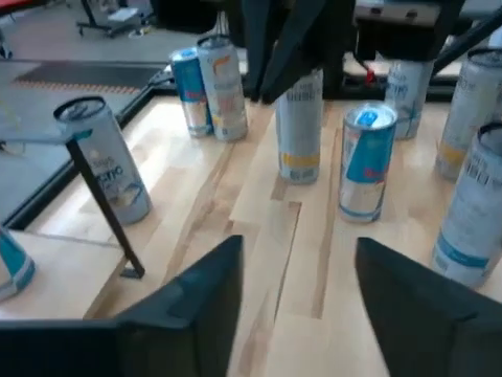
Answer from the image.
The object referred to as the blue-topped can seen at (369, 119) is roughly 136 millimeters long.
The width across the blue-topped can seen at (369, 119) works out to 47 millimeters.
